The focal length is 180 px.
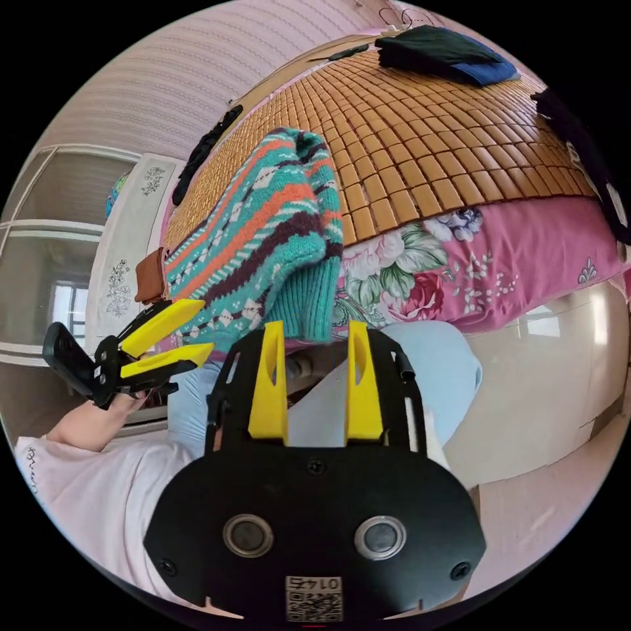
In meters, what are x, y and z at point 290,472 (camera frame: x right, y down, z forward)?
(-0.008, 0.043, 0.043)

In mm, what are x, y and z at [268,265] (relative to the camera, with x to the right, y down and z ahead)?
(-58, -69, 211)

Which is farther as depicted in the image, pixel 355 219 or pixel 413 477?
pixel 355 219

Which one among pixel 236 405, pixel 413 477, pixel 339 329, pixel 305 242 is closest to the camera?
pixel 413 477

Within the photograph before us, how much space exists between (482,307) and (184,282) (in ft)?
2.000

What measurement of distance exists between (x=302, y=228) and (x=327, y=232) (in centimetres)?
3.1

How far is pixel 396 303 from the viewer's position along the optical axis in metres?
0.206

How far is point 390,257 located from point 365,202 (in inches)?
3.22

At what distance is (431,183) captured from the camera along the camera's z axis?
0.153 meters

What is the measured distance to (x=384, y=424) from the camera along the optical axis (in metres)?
0.060

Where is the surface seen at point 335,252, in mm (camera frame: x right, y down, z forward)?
(21, -78, 197)

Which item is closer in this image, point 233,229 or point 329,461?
point 329,461

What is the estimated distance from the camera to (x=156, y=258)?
0.758m

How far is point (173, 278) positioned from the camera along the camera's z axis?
45.6 cm

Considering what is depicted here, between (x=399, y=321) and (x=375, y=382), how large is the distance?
0.524ft

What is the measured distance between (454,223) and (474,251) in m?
0.037

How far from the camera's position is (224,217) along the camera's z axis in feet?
0.947

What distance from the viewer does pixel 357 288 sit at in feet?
0.723

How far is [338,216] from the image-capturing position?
20.1cm

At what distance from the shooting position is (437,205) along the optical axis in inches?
5.98

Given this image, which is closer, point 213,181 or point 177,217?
point 213,181

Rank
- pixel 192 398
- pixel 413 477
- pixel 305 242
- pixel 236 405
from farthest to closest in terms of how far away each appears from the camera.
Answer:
pixel 192 398, pixel 305 242, pixel 236 405, pixel 413 477

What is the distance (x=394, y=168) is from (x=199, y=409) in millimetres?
712
